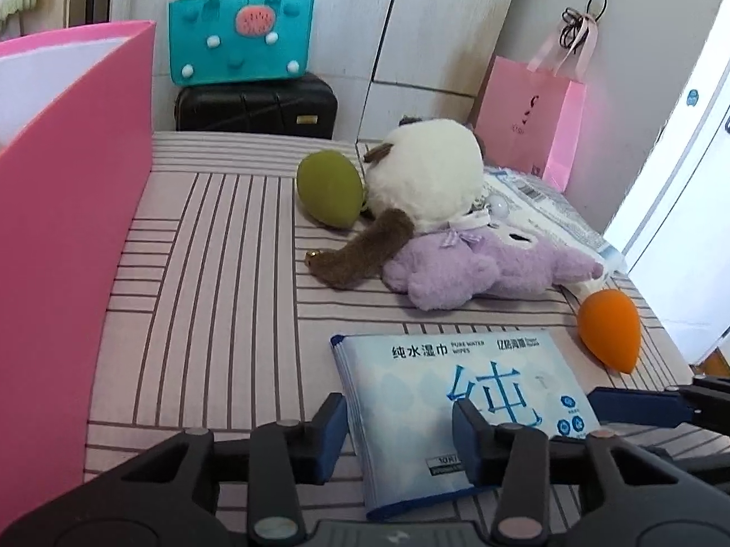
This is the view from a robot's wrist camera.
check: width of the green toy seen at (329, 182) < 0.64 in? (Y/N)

N.

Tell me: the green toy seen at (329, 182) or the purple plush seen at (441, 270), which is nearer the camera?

The purple plush.

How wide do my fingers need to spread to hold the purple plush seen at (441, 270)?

Approx. 1.5 in.

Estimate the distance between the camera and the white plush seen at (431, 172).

Approx. 9.1 in.

